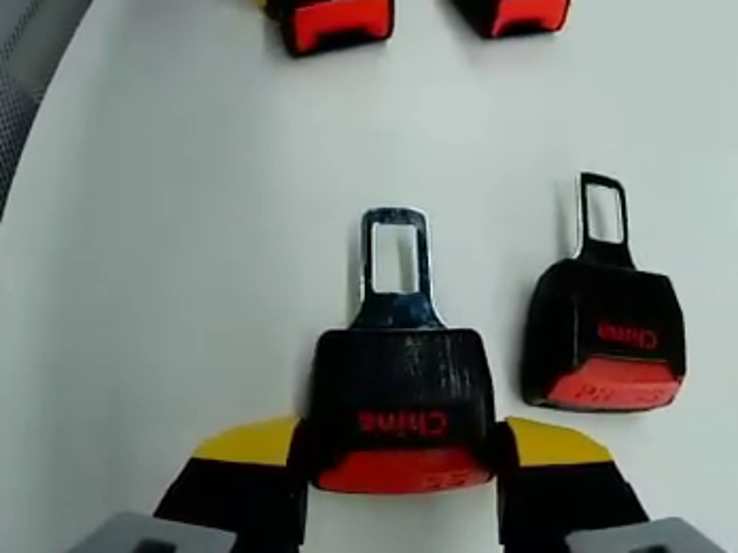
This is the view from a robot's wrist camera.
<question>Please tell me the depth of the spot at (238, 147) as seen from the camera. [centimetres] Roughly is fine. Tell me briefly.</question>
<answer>The spot at (238, 147) sits 18 centimetres from the camera.</answer>
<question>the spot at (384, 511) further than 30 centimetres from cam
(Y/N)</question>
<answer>N.</answer>
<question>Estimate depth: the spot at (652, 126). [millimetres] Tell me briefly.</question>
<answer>The estimated depth of the spot at (652, 126) from the camera is 192 millimetres.</answer>
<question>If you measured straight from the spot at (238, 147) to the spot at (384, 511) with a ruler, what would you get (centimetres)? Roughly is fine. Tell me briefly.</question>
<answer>The spot at (238, 147) and the spot at (384, 511) are 15 centimetres apart.</answer>
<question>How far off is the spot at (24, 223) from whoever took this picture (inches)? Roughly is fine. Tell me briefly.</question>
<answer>The estimated depth of the spot at (24, 223) from the camera is 6 inches.</answer>
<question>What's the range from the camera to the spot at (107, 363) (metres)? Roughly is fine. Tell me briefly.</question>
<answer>The estimated depth of the spot at (107, 363) from the camera is 0.14 metres.</answer>
